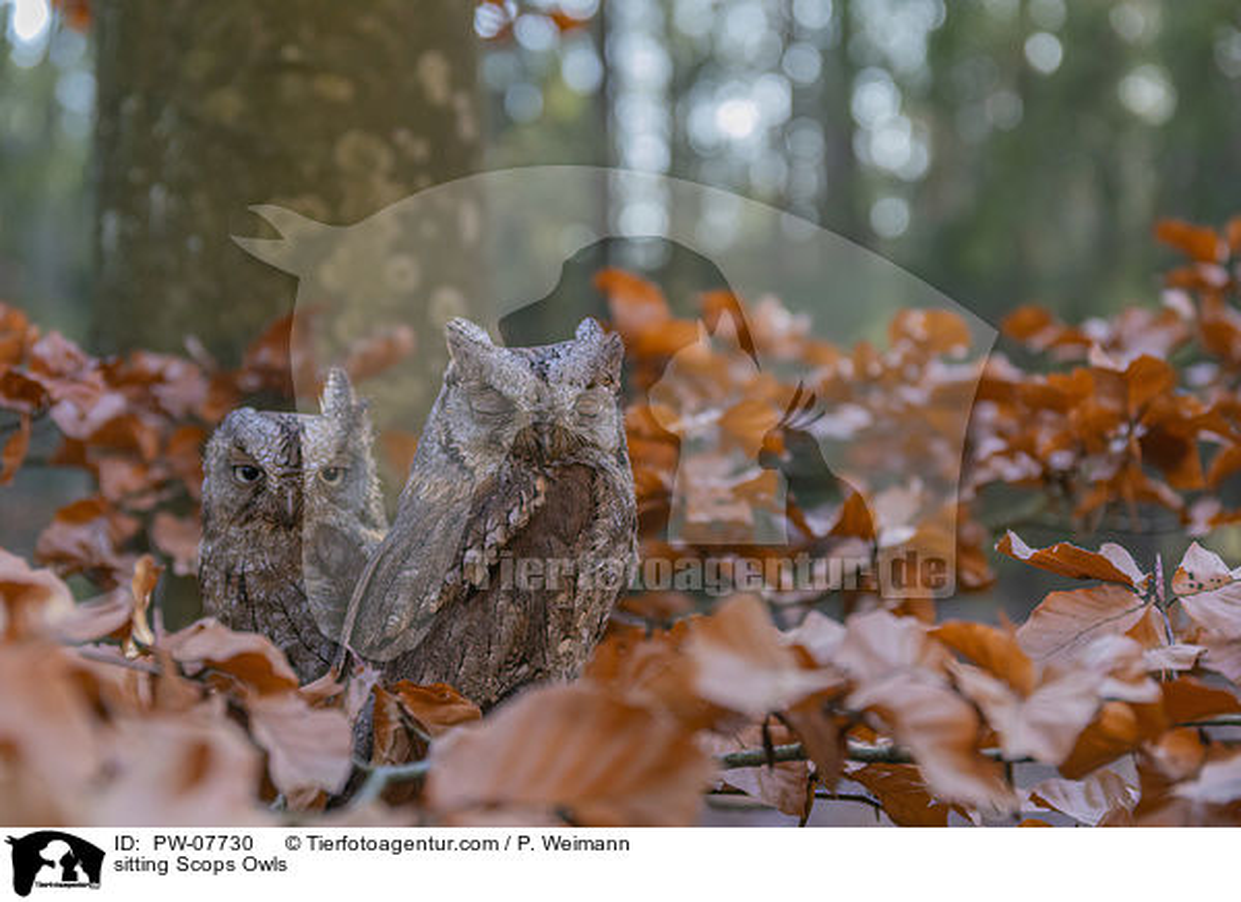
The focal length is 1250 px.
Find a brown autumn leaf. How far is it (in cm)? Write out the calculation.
Location: (571, 762)
Edge pixels: (431, 756), (714, 768)
Apparent size = sqrt((714 - 431)^2 + (768 - 756)^2) = 283 px
Physical size ≈ 8.5 cm
Distance = focal length * physical size / apparent size = 1250 * 8.5 / 283 = 37.5 cm
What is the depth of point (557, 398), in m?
0.556
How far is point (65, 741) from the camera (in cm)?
34.1
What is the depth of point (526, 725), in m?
0.379
